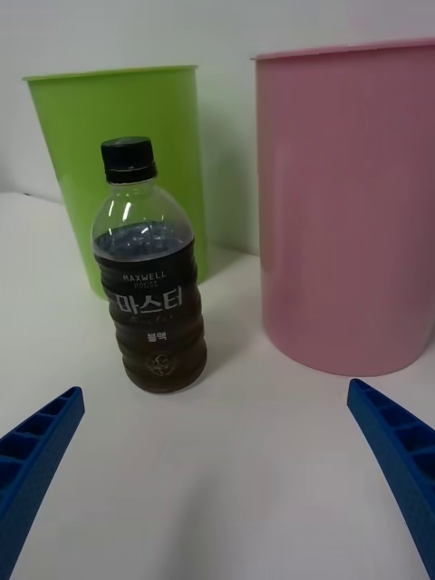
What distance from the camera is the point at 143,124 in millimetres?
301

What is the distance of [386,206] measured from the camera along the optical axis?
20.5 centimetres

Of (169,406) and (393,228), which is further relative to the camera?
(169,406)

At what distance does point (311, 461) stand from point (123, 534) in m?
0.12

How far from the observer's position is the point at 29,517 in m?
0.10

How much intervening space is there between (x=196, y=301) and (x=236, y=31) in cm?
29.2

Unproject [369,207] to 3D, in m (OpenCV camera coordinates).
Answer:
(0.091, -0.050, 0.208)

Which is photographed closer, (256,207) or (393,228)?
(393,228)

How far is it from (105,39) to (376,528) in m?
0.58

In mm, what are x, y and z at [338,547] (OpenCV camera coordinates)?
(64, 131, 181)

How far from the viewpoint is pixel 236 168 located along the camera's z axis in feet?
1.44

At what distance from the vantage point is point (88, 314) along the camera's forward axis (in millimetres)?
383

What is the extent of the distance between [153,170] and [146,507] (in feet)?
0.66

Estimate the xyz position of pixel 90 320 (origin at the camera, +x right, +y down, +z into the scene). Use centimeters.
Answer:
(-12.9, 2.9, 37.2)

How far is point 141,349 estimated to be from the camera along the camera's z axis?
255 mm

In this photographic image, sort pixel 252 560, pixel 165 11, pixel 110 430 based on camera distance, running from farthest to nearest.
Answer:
pixel 165 11
pixel 110 430
pixel 252 560

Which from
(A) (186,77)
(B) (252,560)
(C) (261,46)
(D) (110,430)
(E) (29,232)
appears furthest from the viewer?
(E) (29,232)

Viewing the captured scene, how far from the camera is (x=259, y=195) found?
0.28 m

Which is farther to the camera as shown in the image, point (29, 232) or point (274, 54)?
point (29, 232)

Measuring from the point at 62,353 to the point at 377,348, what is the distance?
26.9cm

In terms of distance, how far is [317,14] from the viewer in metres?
0.31

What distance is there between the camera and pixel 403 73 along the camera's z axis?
167 mm

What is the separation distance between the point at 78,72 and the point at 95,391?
0.48 meters
